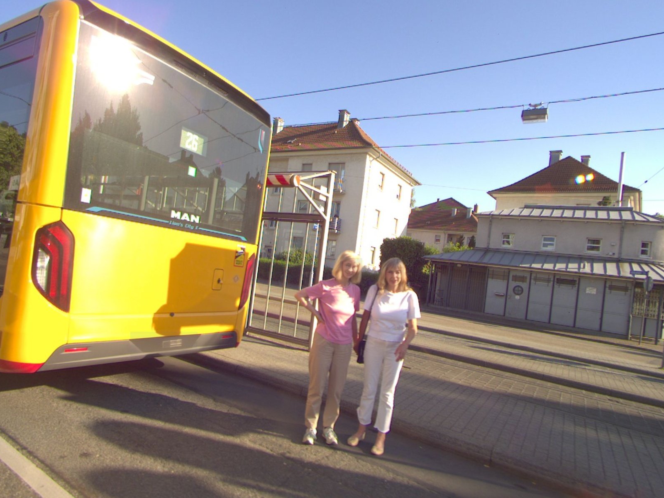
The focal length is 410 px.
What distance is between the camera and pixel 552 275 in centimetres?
2019

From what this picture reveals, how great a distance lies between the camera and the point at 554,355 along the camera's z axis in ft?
35.6

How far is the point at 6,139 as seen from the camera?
21.8ft

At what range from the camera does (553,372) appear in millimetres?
7753

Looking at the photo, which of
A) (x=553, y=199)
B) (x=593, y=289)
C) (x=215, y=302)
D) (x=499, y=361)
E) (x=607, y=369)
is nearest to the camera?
(x=215, y=302)

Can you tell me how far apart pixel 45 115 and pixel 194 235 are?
59.6 inches

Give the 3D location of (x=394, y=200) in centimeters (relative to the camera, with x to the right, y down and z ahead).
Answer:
(545, -408, 3595)

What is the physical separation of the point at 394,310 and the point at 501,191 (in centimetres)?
3878

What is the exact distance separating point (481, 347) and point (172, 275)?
8.99 meters

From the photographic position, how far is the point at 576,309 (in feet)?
64.2

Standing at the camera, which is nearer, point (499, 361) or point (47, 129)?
point (47, 129)

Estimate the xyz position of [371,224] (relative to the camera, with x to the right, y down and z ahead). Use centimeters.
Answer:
(303, -180, 3220)

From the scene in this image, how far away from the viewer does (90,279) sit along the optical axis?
3.18 metres

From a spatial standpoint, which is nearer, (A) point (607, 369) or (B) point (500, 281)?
(A) point (607, 369)

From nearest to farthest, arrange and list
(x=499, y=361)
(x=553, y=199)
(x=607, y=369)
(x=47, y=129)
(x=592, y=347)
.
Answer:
(x=47, y=129) → (x=499, y=361) → (x=607, y=369) → (x=592, y=347) → (x=553, y=199)

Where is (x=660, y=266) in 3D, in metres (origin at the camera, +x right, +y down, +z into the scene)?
(15.42, 0.80, 19.77)

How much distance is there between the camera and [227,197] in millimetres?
4374

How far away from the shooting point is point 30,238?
115 inches

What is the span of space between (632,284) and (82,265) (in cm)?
2178

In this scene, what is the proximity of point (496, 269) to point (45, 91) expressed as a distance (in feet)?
70.4

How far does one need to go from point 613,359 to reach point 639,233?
11905 mm

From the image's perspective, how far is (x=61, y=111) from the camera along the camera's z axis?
2.97 meters
